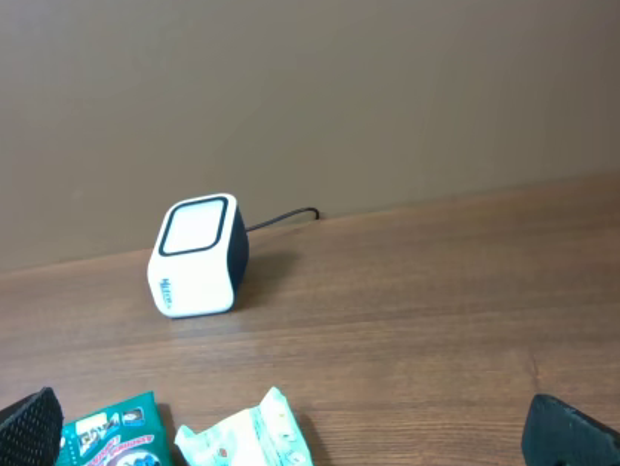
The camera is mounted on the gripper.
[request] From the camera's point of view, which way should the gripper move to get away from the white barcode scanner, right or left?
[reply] right
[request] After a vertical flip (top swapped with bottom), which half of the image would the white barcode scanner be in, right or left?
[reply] left
